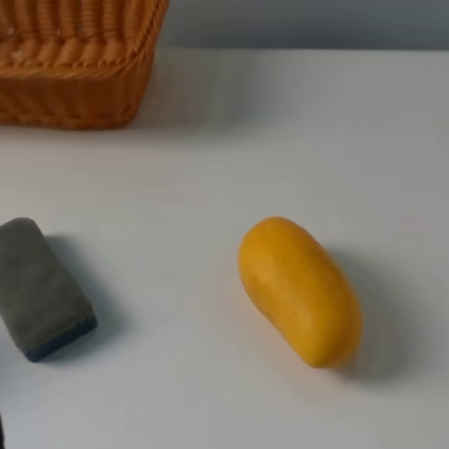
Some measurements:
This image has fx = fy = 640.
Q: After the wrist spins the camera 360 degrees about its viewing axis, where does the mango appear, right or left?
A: Right
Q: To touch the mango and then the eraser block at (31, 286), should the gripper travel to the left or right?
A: Left
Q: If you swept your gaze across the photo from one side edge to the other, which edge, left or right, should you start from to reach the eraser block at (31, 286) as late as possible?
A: Right
